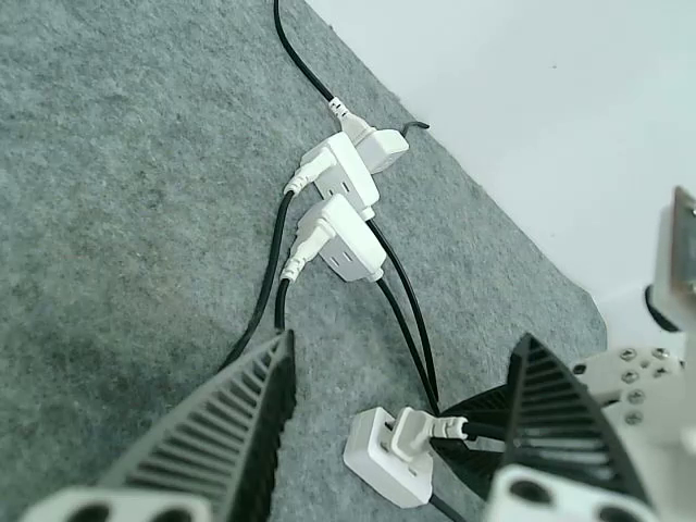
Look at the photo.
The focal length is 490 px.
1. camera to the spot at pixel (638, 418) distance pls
15.6 centimetres
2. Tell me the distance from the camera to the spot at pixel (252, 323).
23.1 centimetres
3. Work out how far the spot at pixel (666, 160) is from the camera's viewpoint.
54.7 centimetres
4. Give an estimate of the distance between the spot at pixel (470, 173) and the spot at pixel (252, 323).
39.7 centimetres
